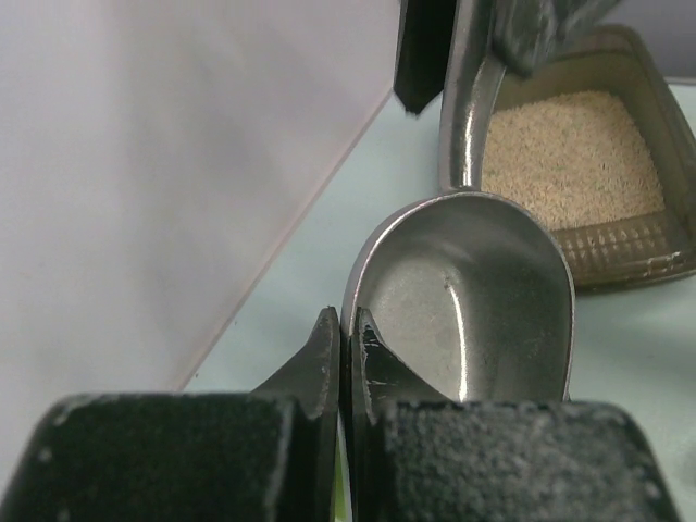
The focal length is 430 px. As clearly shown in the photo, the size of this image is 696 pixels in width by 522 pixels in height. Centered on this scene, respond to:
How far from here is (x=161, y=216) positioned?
1.671 feet

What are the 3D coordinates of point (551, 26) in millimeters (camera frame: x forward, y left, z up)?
(95, -45, 53)

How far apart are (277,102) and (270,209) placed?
0.499 feet

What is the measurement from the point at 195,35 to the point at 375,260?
45.7 centimetres

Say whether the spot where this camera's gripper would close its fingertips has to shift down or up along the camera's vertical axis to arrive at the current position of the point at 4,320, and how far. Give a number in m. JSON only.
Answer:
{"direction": "down", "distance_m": 0.038}

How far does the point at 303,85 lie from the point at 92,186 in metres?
0.323

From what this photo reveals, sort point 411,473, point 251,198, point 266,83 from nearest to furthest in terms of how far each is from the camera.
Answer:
point 411,473
point 266,83
point 251,198

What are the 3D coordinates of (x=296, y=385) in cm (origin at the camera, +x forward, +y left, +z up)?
(8.7, 1.1, -2.5)

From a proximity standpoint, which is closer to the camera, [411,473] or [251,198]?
[411,473]

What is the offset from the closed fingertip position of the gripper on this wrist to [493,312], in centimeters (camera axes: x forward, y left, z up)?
(1.4, -5.7, -0.1)

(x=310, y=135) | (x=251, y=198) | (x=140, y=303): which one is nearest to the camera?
(x=140, y=303)

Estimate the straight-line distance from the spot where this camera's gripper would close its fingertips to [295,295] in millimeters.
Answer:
477

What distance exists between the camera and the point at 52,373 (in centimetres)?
46.6

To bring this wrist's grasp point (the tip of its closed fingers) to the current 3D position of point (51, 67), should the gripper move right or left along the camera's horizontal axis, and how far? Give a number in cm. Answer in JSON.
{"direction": "left", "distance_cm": 27.1}

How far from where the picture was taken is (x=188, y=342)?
23.54 inches

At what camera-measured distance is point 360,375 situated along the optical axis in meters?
0.093

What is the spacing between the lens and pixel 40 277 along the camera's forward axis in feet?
1.403

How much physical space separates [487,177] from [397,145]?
17.2 centimetres

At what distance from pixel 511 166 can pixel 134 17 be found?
19.09 inches

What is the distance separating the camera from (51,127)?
396 millimetres

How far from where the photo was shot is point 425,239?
0.508 ft

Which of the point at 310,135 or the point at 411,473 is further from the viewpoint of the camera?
the point at 310,135

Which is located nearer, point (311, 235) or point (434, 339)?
point (434, 339)

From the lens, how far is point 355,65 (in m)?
0.686

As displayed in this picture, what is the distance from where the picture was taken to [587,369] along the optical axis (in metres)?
0.436

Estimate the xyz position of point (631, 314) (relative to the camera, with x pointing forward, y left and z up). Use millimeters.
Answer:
(447, -297, -54)
